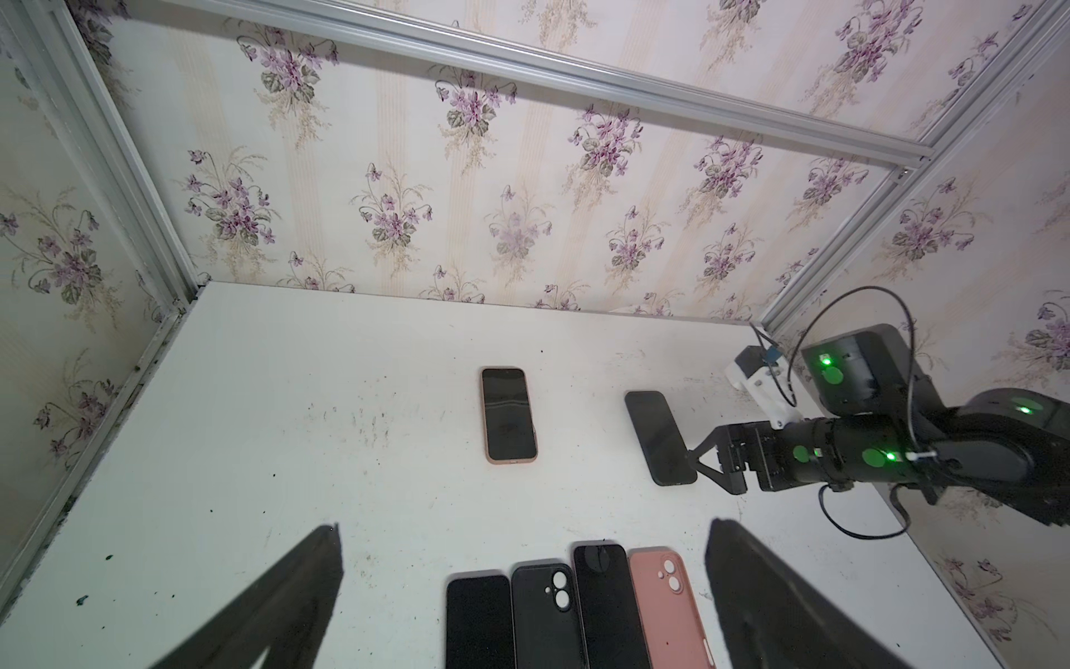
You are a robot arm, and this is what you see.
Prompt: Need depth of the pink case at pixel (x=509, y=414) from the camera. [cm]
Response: Its depth is about 56.3 cm.

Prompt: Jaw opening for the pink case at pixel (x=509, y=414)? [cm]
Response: 7.1 cm wide.

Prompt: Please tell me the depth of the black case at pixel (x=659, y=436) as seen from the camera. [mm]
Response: It's 604 mm away.

